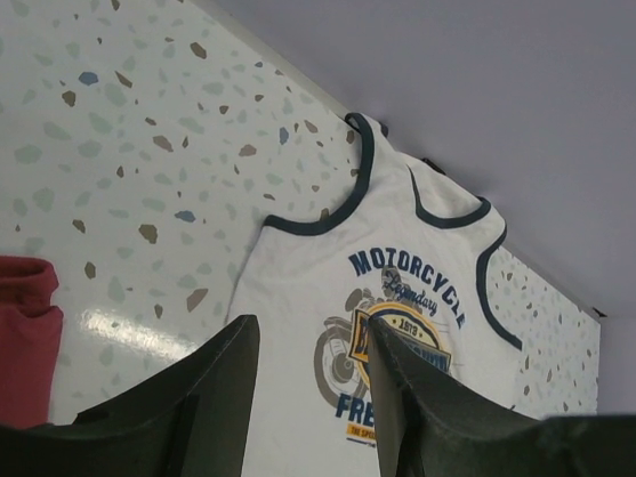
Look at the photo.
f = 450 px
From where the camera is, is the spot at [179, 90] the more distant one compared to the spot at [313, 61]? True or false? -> False.
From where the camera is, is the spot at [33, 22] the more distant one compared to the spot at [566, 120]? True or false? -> False.
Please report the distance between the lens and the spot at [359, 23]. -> Roughly 48.2 cm.
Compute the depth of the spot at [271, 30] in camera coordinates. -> Roughly 51.9 cm.
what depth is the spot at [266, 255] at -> Roughly 47.1 cm.
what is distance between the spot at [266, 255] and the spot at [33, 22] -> Roughly 28.5 cm.
